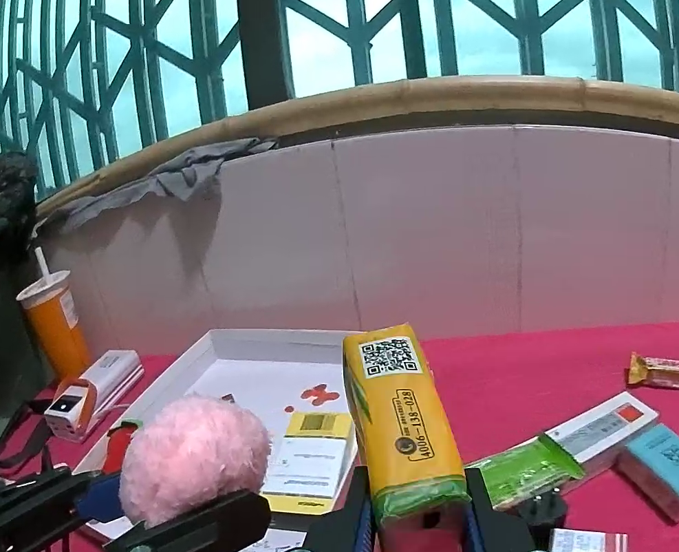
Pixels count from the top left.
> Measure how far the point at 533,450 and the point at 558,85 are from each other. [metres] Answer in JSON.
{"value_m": 0.412}
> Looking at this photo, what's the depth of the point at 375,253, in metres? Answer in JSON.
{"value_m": 0.492}
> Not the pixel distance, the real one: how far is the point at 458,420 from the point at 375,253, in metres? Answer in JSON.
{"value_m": 0.217}
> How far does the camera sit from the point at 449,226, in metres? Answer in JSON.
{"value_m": 0.465}
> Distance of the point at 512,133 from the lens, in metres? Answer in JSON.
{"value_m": 0.418}
